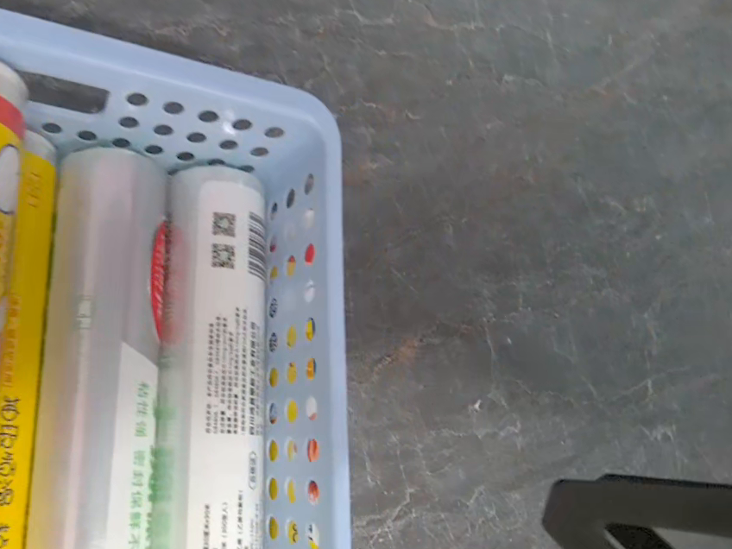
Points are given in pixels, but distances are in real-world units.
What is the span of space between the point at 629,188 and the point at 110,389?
1.384 ft

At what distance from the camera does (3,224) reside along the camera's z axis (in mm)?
170

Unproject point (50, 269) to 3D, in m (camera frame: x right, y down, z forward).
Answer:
(-0.126, -0.003, 0.211)

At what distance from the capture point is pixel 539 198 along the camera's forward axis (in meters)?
0.446

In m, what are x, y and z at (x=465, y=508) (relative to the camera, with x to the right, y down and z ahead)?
(0.050, 0.122, 0.344)

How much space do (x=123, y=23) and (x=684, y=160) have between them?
449 mm

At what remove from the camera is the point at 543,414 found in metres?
0.395

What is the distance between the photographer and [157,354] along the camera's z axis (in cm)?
22.3

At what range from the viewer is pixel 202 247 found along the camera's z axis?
238 millimetres

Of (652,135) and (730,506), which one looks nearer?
(730,506)

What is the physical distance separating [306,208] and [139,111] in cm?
7.8

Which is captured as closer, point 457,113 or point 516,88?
point 457,113

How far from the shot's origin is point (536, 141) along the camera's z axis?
45.8 cm

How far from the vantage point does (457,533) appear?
336 millimetres

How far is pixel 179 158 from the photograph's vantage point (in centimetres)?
25.4

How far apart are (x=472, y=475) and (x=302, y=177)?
19.5 centimetres

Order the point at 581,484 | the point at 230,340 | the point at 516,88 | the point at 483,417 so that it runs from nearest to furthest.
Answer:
1. the point at 581,484
2. the point at 230,340
3. the point at 483,417
4. the point at 516,88

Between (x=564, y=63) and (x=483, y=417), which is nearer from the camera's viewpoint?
(x=483, y=417)

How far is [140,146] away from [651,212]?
0.401 m

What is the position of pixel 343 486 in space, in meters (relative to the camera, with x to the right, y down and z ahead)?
(-0.009, 0.070, 0.208)

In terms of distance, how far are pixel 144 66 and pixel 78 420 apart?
0.126 m

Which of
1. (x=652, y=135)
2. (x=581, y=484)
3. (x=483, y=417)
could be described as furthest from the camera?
(x=652, y=135)

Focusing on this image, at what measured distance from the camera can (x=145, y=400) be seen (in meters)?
0.211
